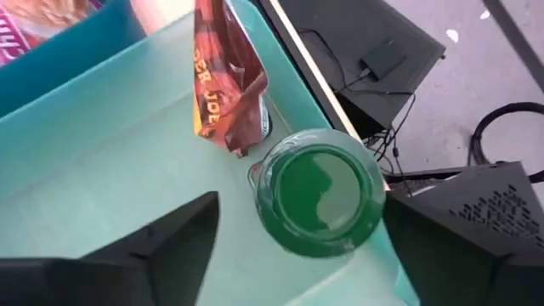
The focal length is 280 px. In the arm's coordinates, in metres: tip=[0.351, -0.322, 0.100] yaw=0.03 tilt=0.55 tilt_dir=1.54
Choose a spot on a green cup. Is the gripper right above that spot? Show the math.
Green cup: pixel (322, 202)
Where the gripper would land: (300, 202)
Gap right in the image ≈ 0.005 m
Gap up in the image ≈ 0.000 m
Image right, in the arm's axes = (cos(yaw), sin(yaw)) = (cos(0.03), sin(0.03)) = (1.000, 0.030)
Image up, in the arm's axes = (-sin(yaw), cos(yaw)) = (-0.030, 1.000)
Move = gap right × image right + gap up × image up = 0.005 × (1.000, 0.030) + 0.000 × (-0.030, 1.000) = (0.005, 0.000) m
Target = tip + move = (0.351, -0.322) + (0.005, 0.000) = (0.356, -0.322) m
Distance to move = √(0.005² + 0.000²) = 0.005 m
Lined up (within 0.02 m)? 0.005 < 0.02, so yes
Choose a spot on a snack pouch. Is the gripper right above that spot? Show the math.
Snack pouch: pixel (223, 81)
Where the gripper would land: (300, 202)
Gap right in the image ≈ -0.028 m
Gap up in the image ≈ 0.038 m
Image right, in the arm's axes = (cos(yaw), sin(yaw)) = (cos(0.03), sin(0.03)) = (1.000, 0.030)
Image up, in the arm's axes = (-sin(yaw), cos(yaw)) = (-0.030, 1.000)
Move = gap right × image right + gap up × image up = -0.028 × (1.000, 0.030) + 0.038 × (-0.030, 1.000) = (-0.029, 0.037) m
Target = tip + move = (0.351, -0.322) + (-0.029, 0.037) = (0.322, -0.285) m
Distance to move = √((-0.029)² + 0.037²) = 0.047 m
Lined up (within 0.02 m)? 0.047 ≥ 0.02, so no
